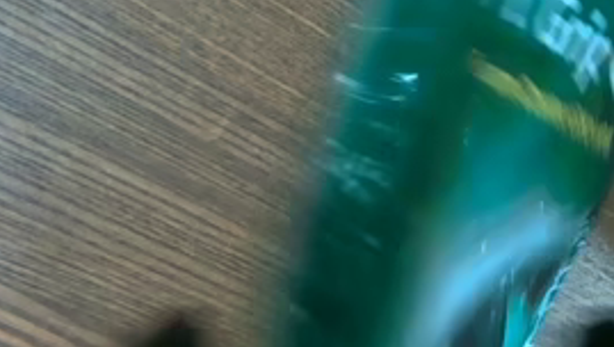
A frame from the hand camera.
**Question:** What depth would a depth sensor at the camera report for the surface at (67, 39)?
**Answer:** 0.164 m

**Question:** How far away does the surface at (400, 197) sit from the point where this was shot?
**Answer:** 0.183 m

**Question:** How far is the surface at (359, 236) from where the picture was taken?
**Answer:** 0.186 m

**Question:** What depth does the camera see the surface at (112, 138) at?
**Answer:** 0.172 m

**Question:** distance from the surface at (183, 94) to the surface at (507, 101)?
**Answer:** 0.075 m

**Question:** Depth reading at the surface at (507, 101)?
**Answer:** 0.171 m

